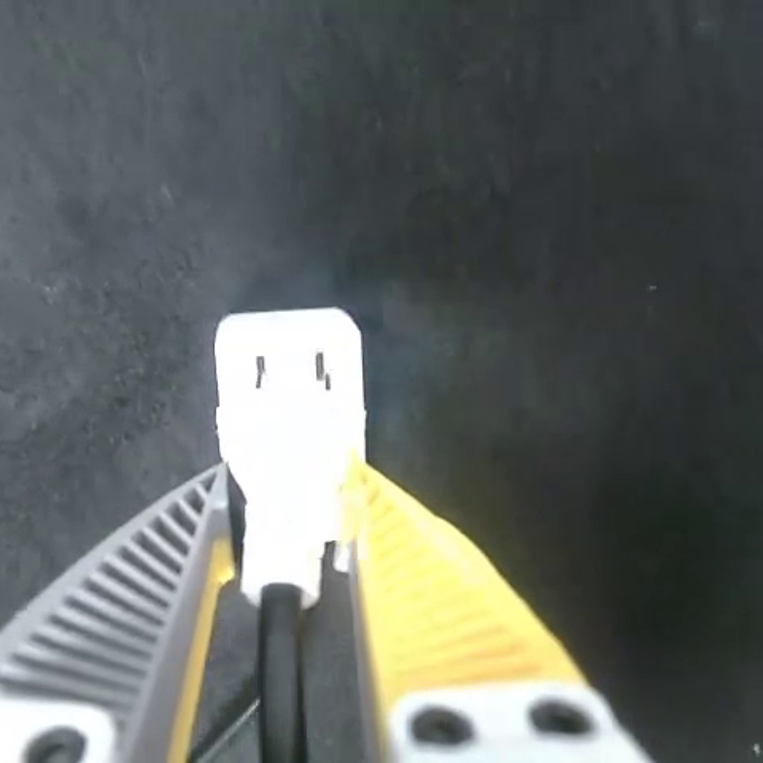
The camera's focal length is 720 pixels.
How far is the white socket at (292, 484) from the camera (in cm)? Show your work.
Real size ≈ 5.1 cm
Edge pixels: (288, 311), (295, 586)
Size in the image = √((295 - 288)² + (586 - 311)²) = 275 px
Depth = focal length · real size / size in the image = 720 · 5.1 / 275 = 13.4 cm
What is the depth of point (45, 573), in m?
0.18
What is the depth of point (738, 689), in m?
0.19
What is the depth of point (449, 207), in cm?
15.2
